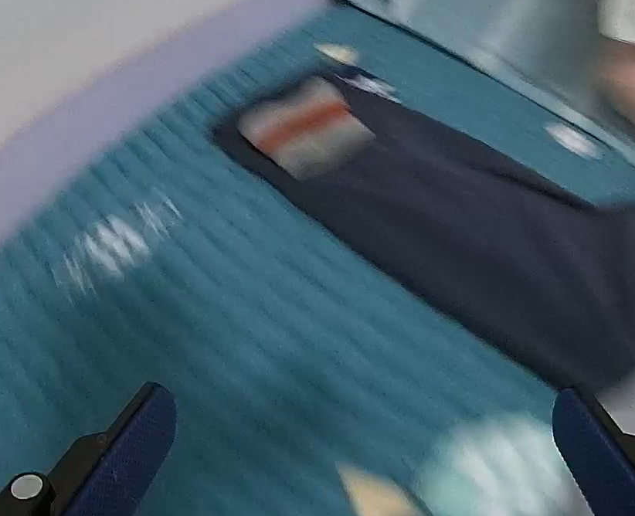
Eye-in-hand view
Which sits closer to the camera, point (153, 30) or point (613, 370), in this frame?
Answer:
point (613, 370)
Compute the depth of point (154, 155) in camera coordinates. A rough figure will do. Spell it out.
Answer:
three hundred eighty-three millimetres
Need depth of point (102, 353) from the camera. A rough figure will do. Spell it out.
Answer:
two hundred eighty-one millimetres
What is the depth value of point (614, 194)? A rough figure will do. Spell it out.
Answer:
three hundred eighty-one millimetres
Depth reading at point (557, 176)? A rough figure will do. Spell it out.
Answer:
three hundred eighty-eight millimetres
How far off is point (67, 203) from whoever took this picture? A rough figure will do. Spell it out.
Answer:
three hundred fifty-one millimetres
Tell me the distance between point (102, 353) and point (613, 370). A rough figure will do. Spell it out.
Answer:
three hundred thirty-four millimetres
